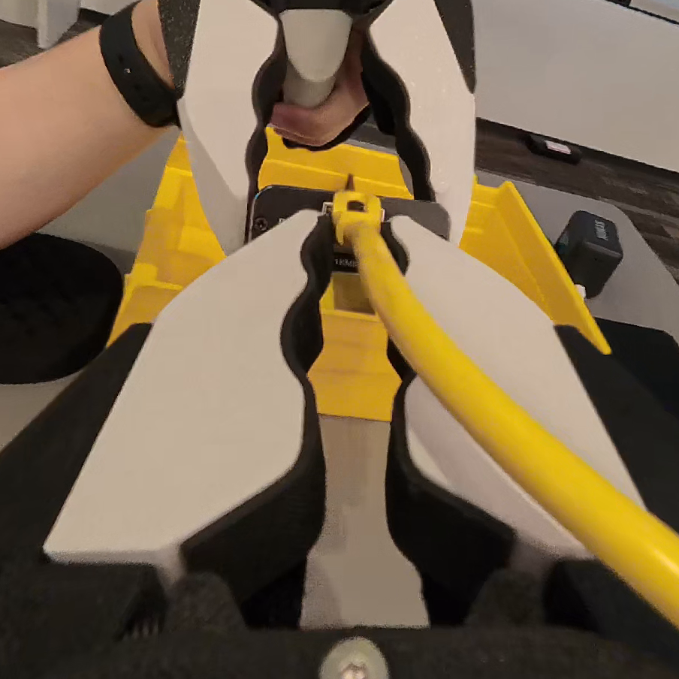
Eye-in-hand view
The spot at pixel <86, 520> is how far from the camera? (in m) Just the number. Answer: 0.072
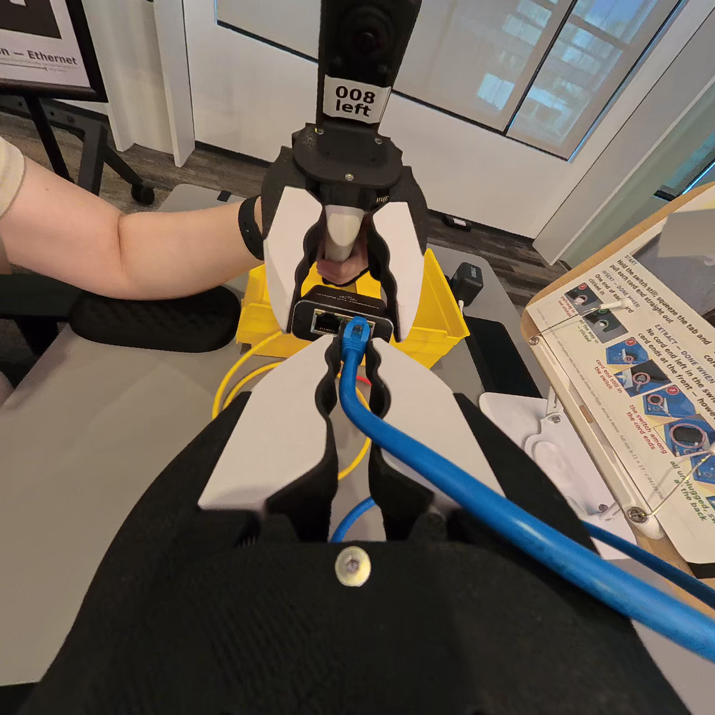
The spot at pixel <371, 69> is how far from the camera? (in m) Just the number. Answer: 0.163
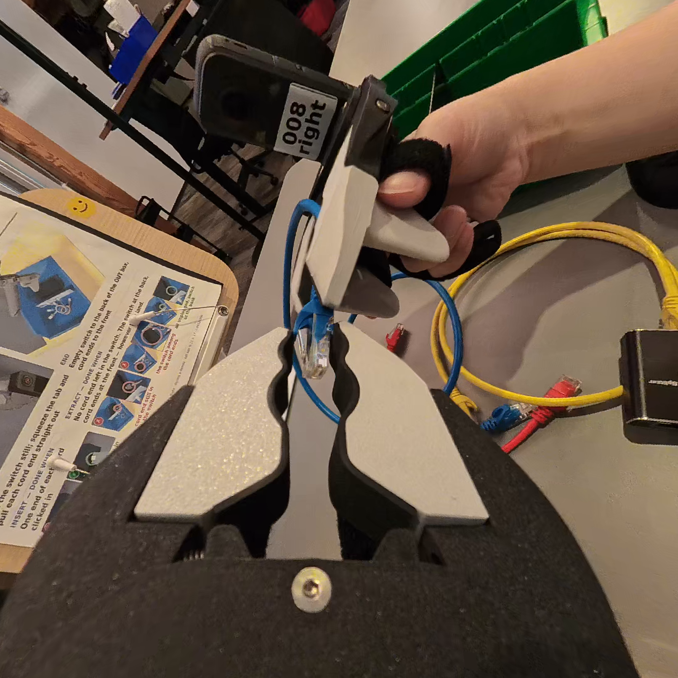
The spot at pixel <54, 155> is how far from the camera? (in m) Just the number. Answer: 2.260
